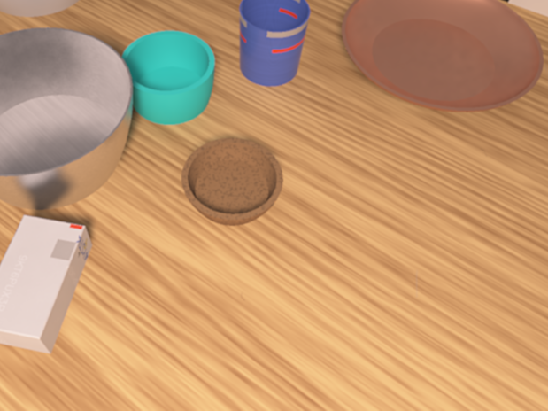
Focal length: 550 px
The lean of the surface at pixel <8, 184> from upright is 8°.
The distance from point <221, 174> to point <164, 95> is 0.063 m.
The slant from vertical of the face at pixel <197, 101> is 5°.
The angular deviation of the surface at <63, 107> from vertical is 90°.
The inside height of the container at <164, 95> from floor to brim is 0.028 m.
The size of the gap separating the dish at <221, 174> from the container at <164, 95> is 0.033 m.
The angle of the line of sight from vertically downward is 34°.
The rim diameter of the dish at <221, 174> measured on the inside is 0.055 m.
